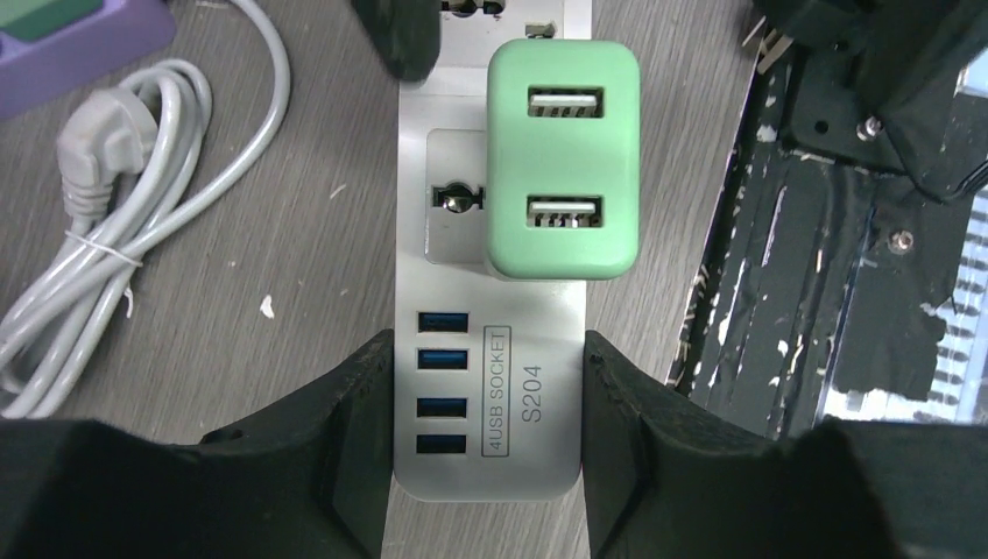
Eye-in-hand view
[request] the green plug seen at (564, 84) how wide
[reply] 2.5 cm
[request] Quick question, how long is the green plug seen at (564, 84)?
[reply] 3.9 cm
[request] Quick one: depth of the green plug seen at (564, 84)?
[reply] 8.1 cm
